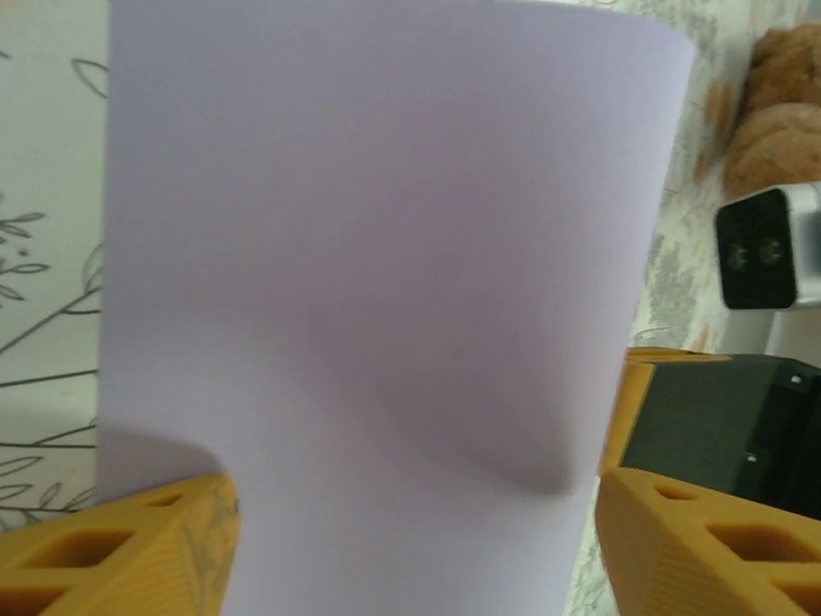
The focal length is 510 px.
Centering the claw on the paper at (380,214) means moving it 0.3 in to the left and 1.9 in up.
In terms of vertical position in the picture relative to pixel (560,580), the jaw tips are further up.
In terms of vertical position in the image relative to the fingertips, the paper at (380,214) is further up.
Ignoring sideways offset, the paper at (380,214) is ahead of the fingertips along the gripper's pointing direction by 0.7 in.
